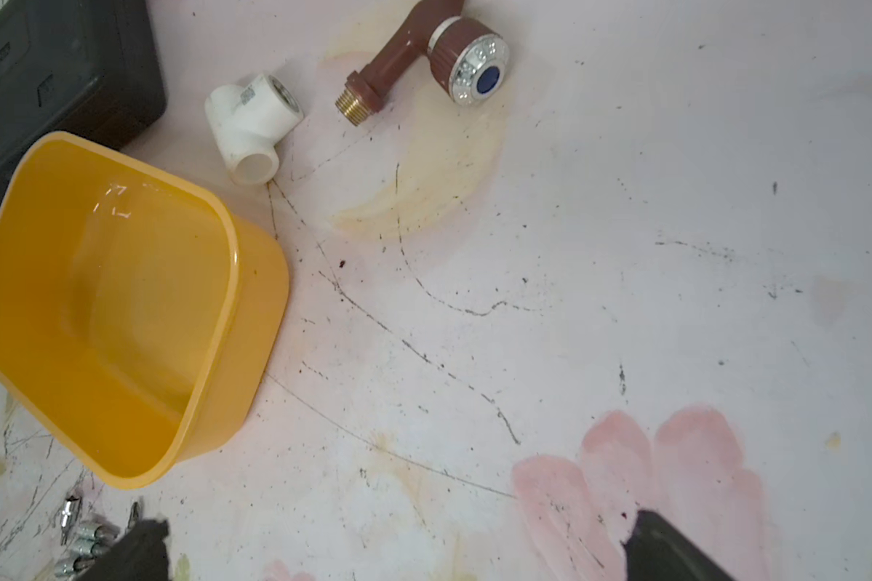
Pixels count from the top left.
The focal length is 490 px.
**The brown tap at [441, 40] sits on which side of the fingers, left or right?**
From what I can see, right.

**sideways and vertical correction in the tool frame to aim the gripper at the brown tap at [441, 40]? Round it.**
It's 0.02 m to the right and 0.07 m up.

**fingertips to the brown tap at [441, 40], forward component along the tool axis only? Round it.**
0.22 m from the fingertips.

